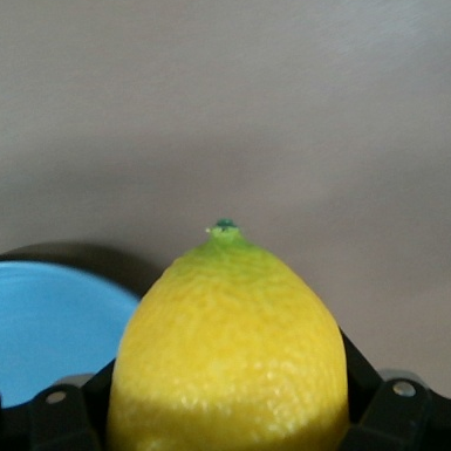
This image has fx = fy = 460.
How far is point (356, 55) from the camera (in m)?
0.251
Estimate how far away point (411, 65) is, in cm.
25.5
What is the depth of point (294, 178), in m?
0.258
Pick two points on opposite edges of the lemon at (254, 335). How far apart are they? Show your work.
Real size ≈ 5.1 cm
Edge pixels: (123, 335), (340, 335)
Size in pixels = 340 - 123 = 217 px
